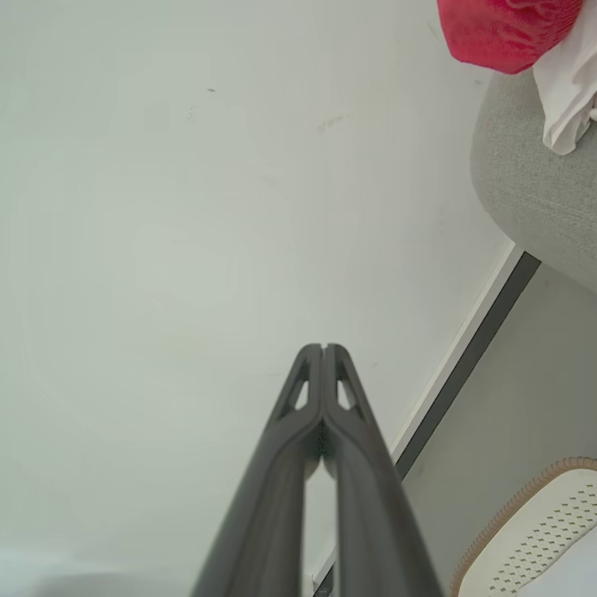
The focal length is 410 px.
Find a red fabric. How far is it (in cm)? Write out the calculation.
Location: (500, 31)
Edges: (444, 36), (564, 36)
Size in pixels = 564 - 444 = 120 px
Physical size ≈ 6.8 cm
Distance = focal length × physical size / size in pixels = 410 × 6.8 / 120 = 23.2 cm
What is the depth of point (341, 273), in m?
0.679
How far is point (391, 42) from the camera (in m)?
0.539
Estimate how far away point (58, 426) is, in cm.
75.3
